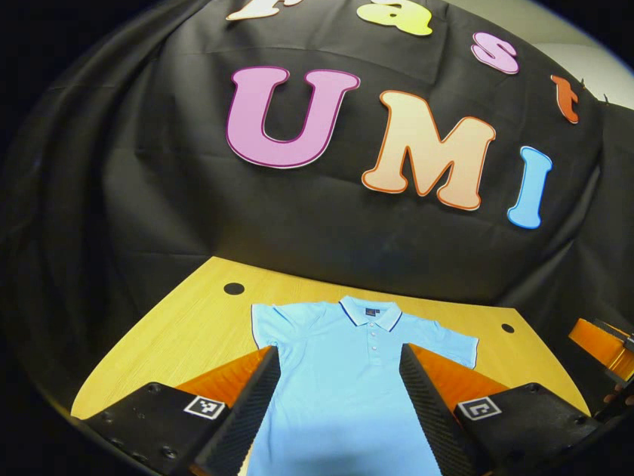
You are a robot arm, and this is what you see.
Estimate the distance between the camera and pixel <330, 369>. [cm] Answer: 36.8 cm.
Using depth, how far is pixel <358, 125> from pixel <471, 153> (cm)? Answer: 29.0 cm.
Distance of pixel <365, 324> from the lens (cm)? Answer: 49.8 cm.
how far away is pixel <327, 227> from pixel <180, 172>
[cm] Answer: 45.2 cm.
i need the depth for pixel <327, 227>
[cm] Answer: 61.5 cm.
